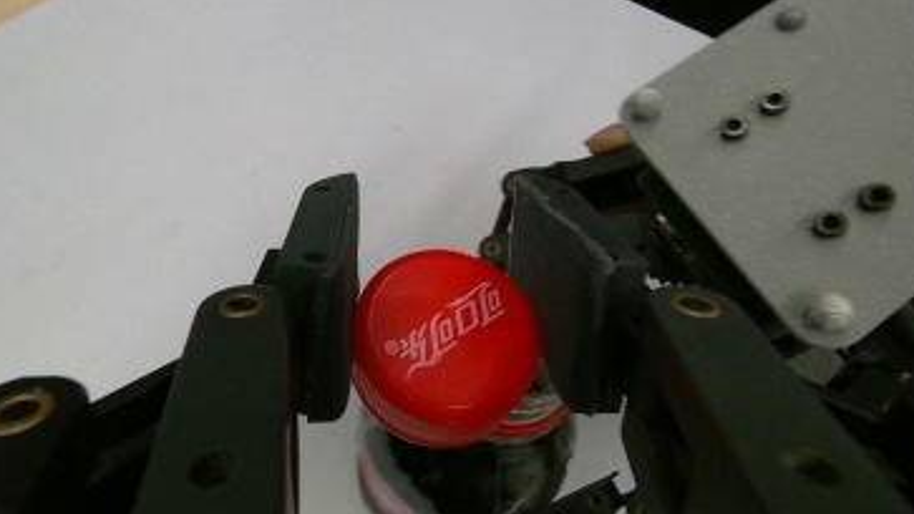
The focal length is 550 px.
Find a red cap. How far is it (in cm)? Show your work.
Pixel: (444, 343)
Edges: (446, 250), (446, 447)
Apparent size = 447 - 250 = 197 px
Real size: about 3.2 cm
Depth = focal length * real size / apparent size = 550 * 3.2 / 197 = 8.9 cm
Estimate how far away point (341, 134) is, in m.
0.360
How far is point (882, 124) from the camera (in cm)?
9.4
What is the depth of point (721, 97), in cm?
10.4
